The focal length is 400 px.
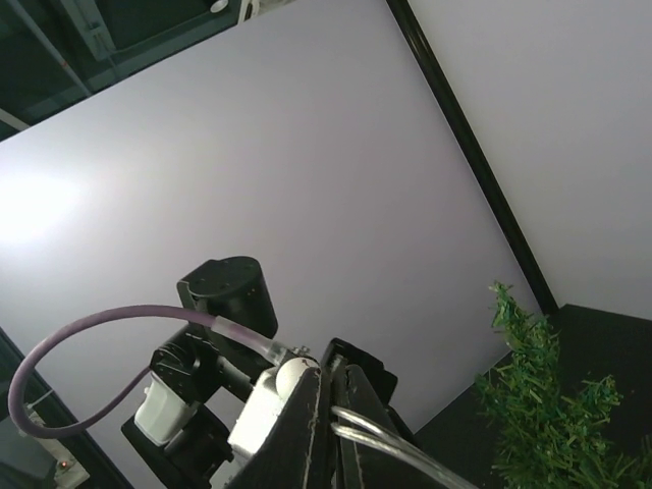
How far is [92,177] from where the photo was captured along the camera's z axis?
73.1 cm

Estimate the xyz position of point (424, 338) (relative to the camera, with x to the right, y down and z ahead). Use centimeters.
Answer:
(24.3, 22.0, 94.5)

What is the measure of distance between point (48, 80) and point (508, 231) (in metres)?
3.72

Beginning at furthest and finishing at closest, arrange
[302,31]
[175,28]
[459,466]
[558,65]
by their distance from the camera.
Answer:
1. [175,28]
2. [302,31]
3. [459,466]
4. [558,65]

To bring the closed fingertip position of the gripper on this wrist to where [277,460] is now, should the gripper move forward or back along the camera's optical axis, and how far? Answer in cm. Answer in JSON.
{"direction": "back", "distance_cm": 4.1}

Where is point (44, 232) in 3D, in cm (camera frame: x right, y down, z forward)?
(-50.1, -2.3, 71.2)

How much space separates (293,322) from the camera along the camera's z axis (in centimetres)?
85.2

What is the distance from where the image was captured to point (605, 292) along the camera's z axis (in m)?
0.87

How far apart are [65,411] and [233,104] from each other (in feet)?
2.17

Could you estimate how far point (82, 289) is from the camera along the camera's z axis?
733mm

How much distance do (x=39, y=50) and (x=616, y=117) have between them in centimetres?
378.4

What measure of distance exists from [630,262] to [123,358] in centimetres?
100.0

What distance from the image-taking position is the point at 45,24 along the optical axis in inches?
119.40

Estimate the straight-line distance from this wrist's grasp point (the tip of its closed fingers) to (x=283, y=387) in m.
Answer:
0.12

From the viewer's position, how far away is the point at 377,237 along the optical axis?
901 millimetres

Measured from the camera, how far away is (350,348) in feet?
0.93

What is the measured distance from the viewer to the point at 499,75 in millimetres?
785

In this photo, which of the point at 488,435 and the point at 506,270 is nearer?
the point at 488,435

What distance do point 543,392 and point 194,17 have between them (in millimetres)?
4094

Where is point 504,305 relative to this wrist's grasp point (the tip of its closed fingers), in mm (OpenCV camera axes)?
(112, 4, 153)

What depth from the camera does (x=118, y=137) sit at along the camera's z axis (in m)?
0.74

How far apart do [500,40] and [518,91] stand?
0.330ft

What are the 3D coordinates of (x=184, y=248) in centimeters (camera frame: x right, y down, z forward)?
(-26.9, 0.5, 78.3)

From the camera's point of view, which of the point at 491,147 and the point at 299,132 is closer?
the point at 299,132

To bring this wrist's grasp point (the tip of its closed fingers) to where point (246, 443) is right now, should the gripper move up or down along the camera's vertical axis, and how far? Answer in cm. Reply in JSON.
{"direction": "down", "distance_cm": 6.8}

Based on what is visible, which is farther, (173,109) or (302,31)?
(302,31)

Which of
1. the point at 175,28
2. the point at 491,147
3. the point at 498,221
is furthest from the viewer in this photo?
the point at 175,28
